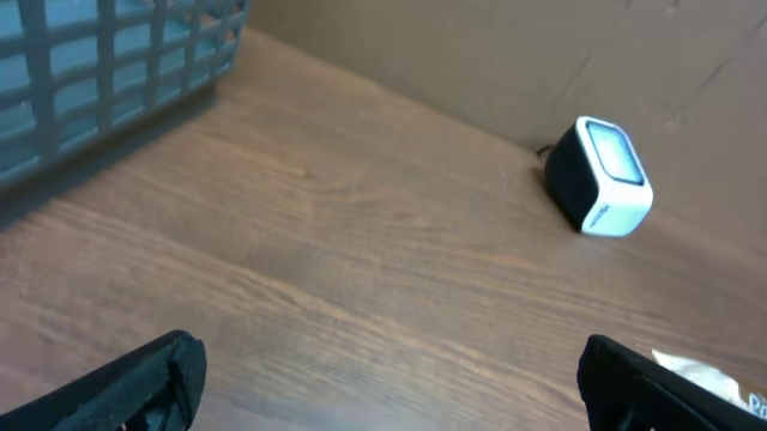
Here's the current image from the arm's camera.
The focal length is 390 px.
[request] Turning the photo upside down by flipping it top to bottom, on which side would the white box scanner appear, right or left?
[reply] Right
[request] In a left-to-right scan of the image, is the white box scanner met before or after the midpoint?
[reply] After
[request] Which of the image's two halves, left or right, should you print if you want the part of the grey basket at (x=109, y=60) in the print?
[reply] Left
